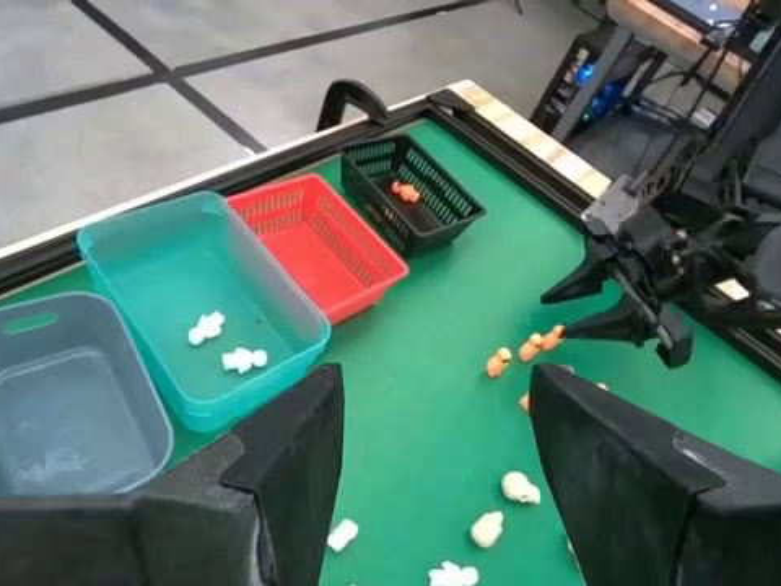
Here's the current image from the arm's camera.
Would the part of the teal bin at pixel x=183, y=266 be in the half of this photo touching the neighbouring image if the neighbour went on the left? Yes
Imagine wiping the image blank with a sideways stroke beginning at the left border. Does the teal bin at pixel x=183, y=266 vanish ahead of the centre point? Yes
